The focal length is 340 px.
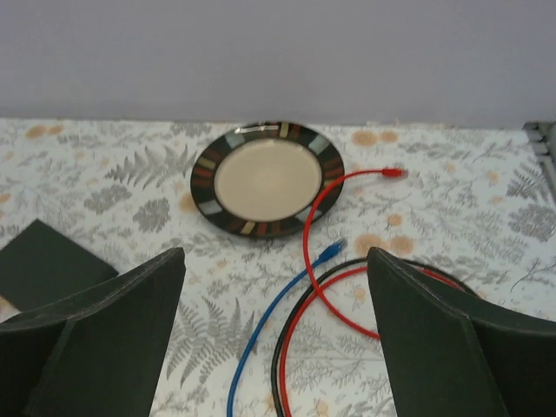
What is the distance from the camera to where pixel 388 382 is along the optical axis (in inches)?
13.64

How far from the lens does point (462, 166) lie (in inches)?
19.90

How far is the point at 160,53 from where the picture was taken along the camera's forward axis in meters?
0.54

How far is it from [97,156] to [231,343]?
0.41m

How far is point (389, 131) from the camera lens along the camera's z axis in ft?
1.84

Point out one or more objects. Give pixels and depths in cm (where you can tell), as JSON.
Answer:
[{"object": "black cable", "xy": [275, 358]}, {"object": "blue plug", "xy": [332, 250], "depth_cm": 42.5}, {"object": "red plug", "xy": [393, 174], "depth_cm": 49.4}]

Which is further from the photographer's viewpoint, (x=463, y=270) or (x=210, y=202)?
(x=210, y=202)

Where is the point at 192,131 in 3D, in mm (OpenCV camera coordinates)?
(-152, -143, 604)

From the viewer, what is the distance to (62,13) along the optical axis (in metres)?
0.51

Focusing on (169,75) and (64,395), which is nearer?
(64,395)

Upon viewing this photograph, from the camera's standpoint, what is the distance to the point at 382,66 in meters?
0.50

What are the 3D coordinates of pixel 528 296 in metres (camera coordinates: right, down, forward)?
(0.286, 0.096, 0.385)

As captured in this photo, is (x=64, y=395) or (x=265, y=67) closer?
(x=64, y=395)

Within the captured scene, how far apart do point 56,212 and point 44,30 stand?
290 mm

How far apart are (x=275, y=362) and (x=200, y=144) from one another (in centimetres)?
37.6

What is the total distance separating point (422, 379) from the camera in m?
0.09

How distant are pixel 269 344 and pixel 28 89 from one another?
65.0 centimetres

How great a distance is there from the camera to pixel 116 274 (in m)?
0.44
